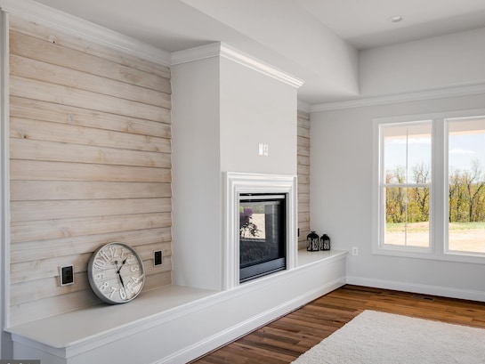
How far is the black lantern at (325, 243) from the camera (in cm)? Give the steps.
Edges: (325, 233), (325, 250)
Real size ≈ 22.5 cm
Size in pixels = 250 − 233 = 17 px
Focal length ≈ 430 px
Depth = focal length × real size / size in pixels = 430 × 22.5 / 17 = 569.1 cm
